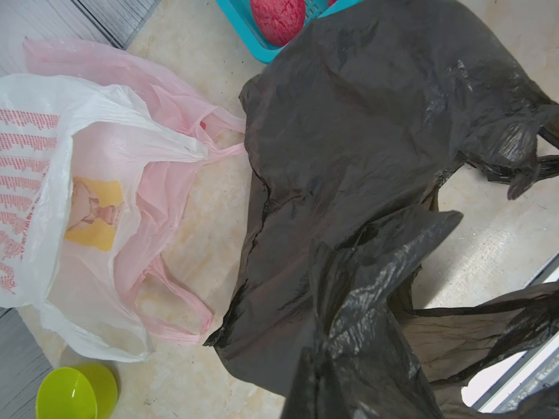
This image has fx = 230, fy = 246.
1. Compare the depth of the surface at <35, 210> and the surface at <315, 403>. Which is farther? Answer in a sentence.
That's the surface at <35, 210>.
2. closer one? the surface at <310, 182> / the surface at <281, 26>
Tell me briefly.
The surface at <310, 182>, by the look of it.
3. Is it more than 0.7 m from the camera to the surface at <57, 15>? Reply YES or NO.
NO.
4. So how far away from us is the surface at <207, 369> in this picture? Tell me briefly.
Estimated at 0.355 m.
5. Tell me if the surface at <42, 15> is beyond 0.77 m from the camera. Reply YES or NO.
NO.
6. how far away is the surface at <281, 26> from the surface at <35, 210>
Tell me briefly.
About 0.342 m.
